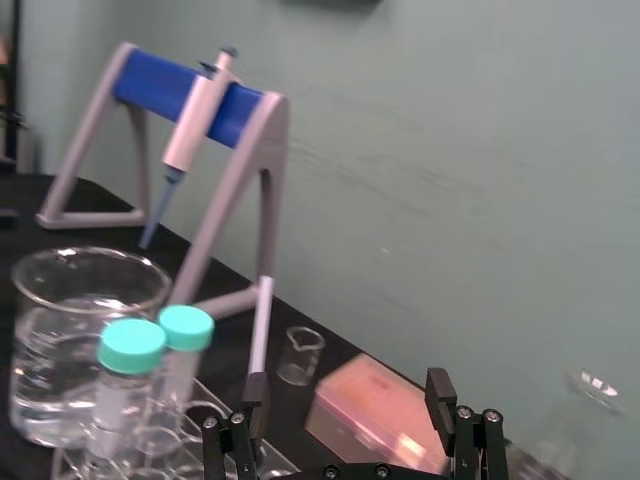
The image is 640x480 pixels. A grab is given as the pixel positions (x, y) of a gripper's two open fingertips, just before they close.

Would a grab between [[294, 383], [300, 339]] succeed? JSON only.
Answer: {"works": true}

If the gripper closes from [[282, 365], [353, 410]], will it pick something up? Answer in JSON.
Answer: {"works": false, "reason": "finger_hits_object"}

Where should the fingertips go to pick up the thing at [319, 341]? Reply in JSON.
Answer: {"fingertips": [[271, 350], [324, 369]]}

